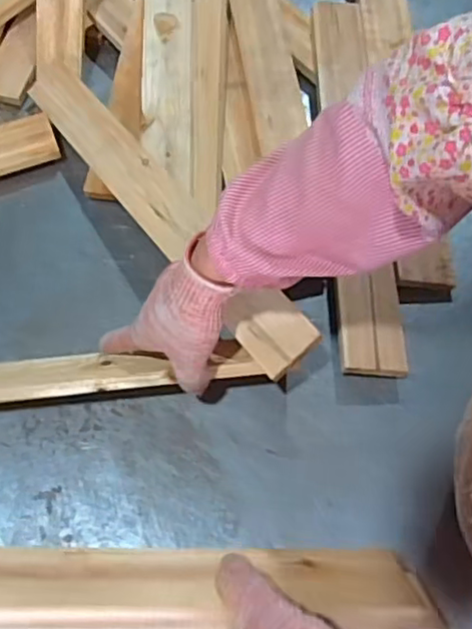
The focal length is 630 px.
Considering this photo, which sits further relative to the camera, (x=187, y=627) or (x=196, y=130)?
(x=196, y=130)

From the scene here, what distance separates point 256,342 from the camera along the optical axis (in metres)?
0.573

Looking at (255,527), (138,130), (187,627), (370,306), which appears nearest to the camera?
(187,627)

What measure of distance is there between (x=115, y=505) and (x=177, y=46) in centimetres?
51.5

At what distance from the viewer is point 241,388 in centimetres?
62.7

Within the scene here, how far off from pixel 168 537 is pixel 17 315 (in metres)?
0.283

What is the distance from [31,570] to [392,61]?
0.420 meters

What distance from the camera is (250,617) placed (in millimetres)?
423

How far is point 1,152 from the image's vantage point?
2.317ft

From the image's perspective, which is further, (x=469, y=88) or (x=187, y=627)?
(x=187, y=627)

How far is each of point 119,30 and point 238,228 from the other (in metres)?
0.456

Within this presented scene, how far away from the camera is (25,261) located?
0.683 meters

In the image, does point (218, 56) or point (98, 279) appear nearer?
point (98, 279)

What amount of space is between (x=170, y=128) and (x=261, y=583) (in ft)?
1.563

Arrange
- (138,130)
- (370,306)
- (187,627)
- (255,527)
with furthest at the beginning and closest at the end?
1. (138,130)
2. (370,306)
3. (255,527)
4. (187,627)

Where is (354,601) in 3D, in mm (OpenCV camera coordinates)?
(86, 211, 468)

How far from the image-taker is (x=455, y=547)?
587 millimetres

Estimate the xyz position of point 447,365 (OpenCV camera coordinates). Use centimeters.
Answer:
(20.8, 5.0, 64.5)

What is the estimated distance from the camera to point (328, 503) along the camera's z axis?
593 millimetres

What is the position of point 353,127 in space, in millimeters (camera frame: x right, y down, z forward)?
(73, -118, 405)

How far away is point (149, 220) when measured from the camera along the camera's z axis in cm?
64.5

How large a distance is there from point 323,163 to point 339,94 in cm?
37.1

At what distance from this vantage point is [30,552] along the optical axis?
17.99 inches
